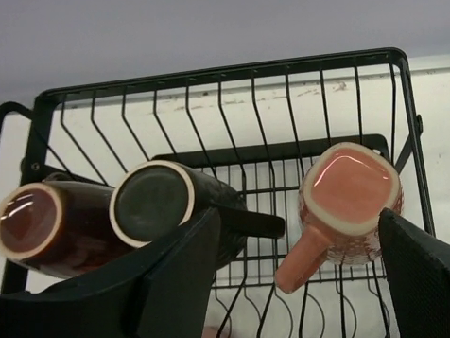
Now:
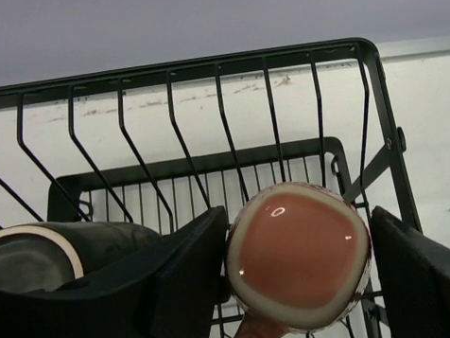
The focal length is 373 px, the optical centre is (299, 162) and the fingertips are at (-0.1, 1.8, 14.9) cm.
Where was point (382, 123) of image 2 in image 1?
[407, 114]
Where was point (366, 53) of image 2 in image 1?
[397, 59]
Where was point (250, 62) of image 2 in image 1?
[310, 65]
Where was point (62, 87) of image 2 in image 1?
[181, 78]
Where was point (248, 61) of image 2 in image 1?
[309, 63]
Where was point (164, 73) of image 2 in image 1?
[249, 70]
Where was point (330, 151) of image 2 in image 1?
[376, 148]
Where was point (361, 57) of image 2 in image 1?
[392, 61]
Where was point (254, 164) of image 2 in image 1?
[311, 156]
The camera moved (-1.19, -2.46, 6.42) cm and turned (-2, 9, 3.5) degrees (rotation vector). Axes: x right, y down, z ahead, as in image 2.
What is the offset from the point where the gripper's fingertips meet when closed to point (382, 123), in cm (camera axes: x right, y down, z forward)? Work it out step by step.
In image 1: (407, 114)
Lens distortion: small
With the camera's turn undone = (407, 114) rotated by (2, -9, -3.5) degrees = (343, 98)
Disparity in x = 343 - 382 = -39 px
Pixels from centre = 343 - 299 = 44 px
Depth = (focal length * move right - pixels from centre * move ahead) / disparity = (373 * (-1.19) - 44 * 6.42) / (-39) = (-443.87 - 282.48) / (-39) = -726.35 / (-39) = 18.6 cm
Right of the camera = (x - centre x) * depth / focal length = (382 - 299) * 18.6 / 373 = 4.1 cm
Down from the camera = (y - centre y) * depth / focal length = (123 - 162) * 18.6 / 373 = -1.9 cm
Offset = (right, down, depth) - fingertips = (4.1, -1.9, 18.6) - (-0.1, 1.8, 14.9) = (4.2, -3.7, 3.7) cm
Is that point where the fingertips would close? no
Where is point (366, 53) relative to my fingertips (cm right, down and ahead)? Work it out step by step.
In image 1: (397, 59)
Lens distortion: small
With the camera's turn undone = (397, 59) rotated by (2, -9, -3.5) degrees = (330, 44)
Disparity in x = 330 - 366 = -36 px
Pixels from centre = 330 - 299 = 31 px
Depth = (focal length * move right - pixels from centre * move ahead) / disparity = (373 * (-1.19) - 31 * 6.42) / (-36) = (-443.87 - 199.02) / (-36) = -642.89 / (-36) = 17.9 cm
Right of the camera = (x - centre x) * depth / focal length = (366 - 299) * 17.9 / 373 = 3.2 cm
Down from the camera = (y - centre y) * depth / focal length = (53 - 162) * 17.9 / 373 = -5.2 cm
Offset = (right, down, depth) - fingertips = (3.2, -5.2, 17.9) - (-0.1, 1.8, 14.9) = (3.3, -7.0, 3.0) cm
Is that point where the fingertips would close? no
